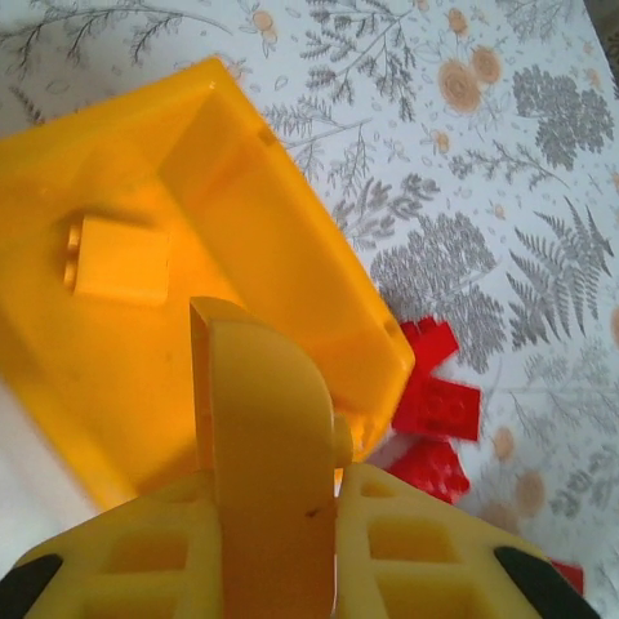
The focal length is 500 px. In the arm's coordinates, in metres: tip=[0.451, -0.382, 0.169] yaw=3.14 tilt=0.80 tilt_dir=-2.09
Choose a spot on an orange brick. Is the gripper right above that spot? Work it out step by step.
Orange brick: pixel (124, 262)
Where the gripper would land: (277, 494)
Gap right in the picture ≈ -0.009 m
Gap up in the picture ≈ 0.081 m
Picture right, in the arm's axes = (cos(yaw), sin(yaw)) = (cos(3.14), sin(3.14)) = (-1.000, 0.002)
Picture up, in the arm's axes = (-sin(yaw), cos(yaw)) = (-0.002, -1.000)
Move = gap right × picture right + gap up × picture up = -0.009 × (-1.000, 0.002) + 0.081 × (-0.002, -1.000) = (0.009, -0.081) m
Target = tip + move = (0.451, -0.382) + (0.009, -0.081) = (0.460, -0.463) m
Distance to move = √(0.009² + (-0.081)²) = 0.081 m
Lined up (within 0.02 m)? 0.081 ≥ 0.02, so no
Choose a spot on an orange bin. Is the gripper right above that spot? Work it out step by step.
Orange bin: pixel (276, 218)
Where the gripper would land: (277, 494)
Gap right in the picture ≈ 0.042 m
Gap up in the picture ≈ 0.093 m
Picture right, in the arm's axes = (cos(yaw), sin(yaw)) = (cos(3.14), sin(3.14)) = (-1.000, 0.002)
Picture up, in the arm's axes = (-sin(yaw), cos(yaw)) = (-0.002, -1.000)
Move = gap right × picture right + gap up × picture up = 0.042 × (-1.000, 0.002) + 0.093 × (-0.002, -1.000) = (-0.042, -0.093) m
Target = tip + move = (0.451, -0.382) + (-0.042, -0.093) = (0.409, -0.475) m
Distance to move = √((-0.042)² + (-0.093)²) = 0.102 m
Lined up (within 0.02 m)? 0.102 ≥ 0.02, so no
